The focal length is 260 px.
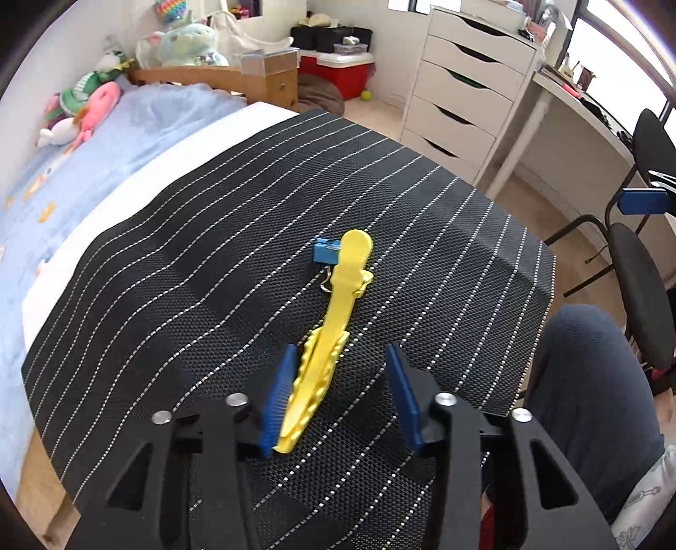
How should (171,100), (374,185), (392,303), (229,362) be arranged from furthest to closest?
(171,100)
(374,185)
(392,303)
(229,362)

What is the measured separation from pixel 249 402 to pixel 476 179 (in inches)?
38.68

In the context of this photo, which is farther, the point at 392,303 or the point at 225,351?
the point at 392,303

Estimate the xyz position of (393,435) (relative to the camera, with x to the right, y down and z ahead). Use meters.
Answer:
(0.026, 0.072, 0.110)

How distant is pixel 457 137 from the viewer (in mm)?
723

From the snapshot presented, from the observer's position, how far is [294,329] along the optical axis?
13.2 centimetres

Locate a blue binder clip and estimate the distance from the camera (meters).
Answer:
(324,253), 0.147 meters

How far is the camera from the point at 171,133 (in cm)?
26.3

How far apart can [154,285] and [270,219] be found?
0.290 ft

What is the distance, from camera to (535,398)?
0.675 ft

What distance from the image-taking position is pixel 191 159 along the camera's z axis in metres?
0.198

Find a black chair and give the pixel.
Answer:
[634,271]

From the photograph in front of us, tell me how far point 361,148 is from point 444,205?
92 millimetres

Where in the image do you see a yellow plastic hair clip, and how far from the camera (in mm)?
(328,334), 117 mm

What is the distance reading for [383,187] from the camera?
187 mm

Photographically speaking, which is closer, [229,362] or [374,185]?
[229,362]

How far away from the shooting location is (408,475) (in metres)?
0.100

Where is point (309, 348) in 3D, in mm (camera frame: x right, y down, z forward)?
(-14, 28, 113)

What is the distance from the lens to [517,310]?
0.148 metres

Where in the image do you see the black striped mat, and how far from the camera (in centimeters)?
(211, 262), 14.6 centimeters

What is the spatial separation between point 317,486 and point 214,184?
213 mm
